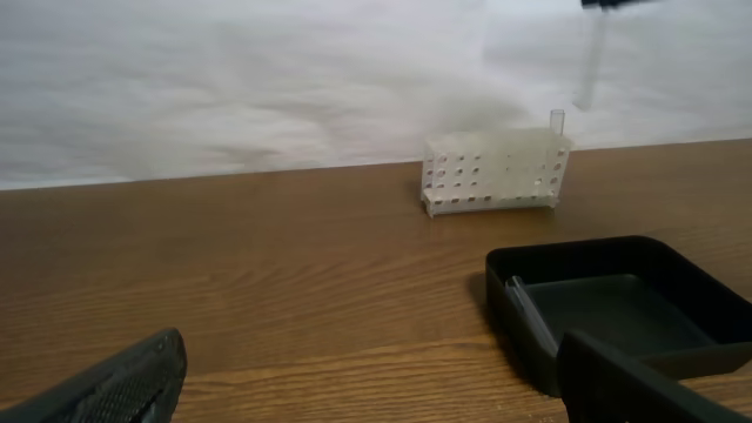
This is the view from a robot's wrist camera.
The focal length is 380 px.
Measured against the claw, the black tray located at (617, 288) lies right.
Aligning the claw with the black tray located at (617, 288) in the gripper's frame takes 0.24 m to the right and 0.16 m down.
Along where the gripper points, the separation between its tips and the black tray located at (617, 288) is 0.23 m.
